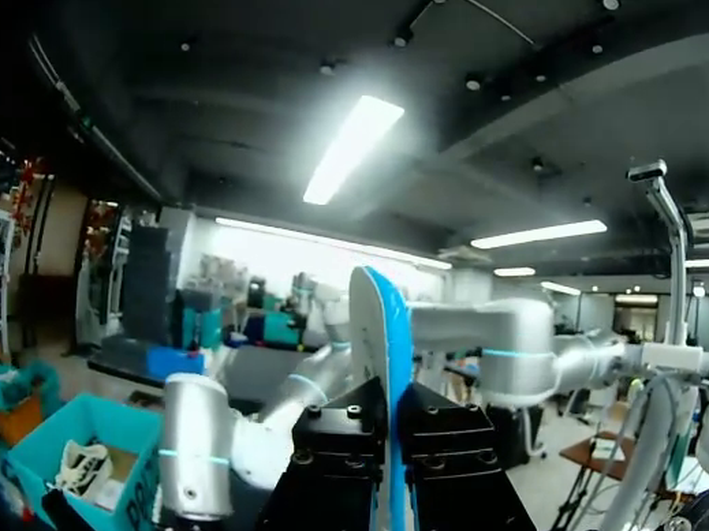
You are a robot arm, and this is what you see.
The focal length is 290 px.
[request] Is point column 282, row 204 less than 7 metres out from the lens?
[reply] yes
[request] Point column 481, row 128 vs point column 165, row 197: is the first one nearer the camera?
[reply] yes
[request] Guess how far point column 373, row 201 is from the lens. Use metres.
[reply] Maybe 3.86 metres.
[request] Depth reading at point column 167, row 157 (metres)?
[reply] I'd estimate 3.83 metres.
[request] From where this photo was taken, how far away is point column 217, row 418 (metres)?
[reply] Roughly 0.31 metres.
